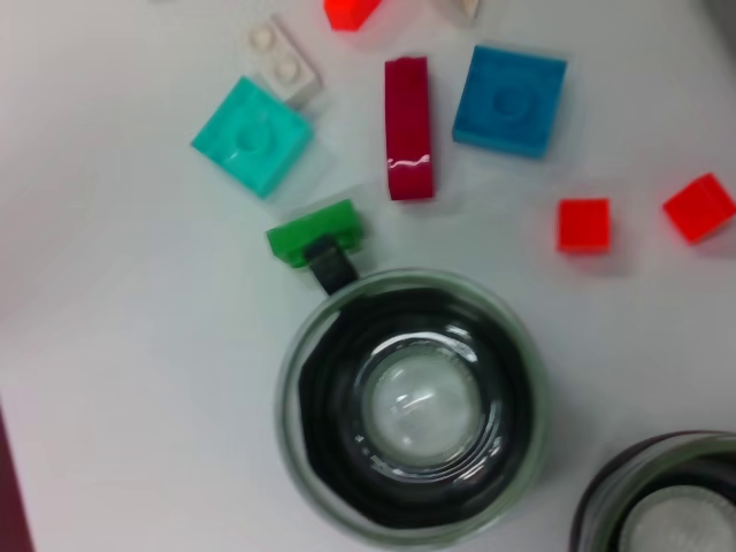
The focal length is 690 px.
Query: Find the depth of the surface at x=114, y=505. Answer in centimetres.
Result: 24.1
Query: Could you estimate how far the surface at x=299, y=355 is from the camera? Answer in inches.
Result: 7.9
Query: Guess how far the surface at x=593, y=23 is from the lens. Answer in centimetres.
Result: 25.0
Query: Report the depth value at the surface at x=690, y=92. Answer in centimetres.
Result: 24.0
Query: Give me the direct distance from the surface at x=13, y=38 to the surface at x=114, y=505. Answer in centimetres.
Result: 18.8
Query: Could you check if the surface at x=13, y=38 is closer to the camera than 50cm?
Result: yes
